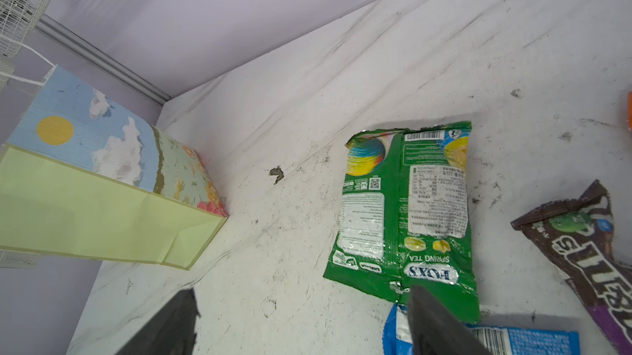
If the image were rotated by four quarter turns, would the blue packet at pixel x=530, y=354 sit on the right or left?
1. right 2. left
1
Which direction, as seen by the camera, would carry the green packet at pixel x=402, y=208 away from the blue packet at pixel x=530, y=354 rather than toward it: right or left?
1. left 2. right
1
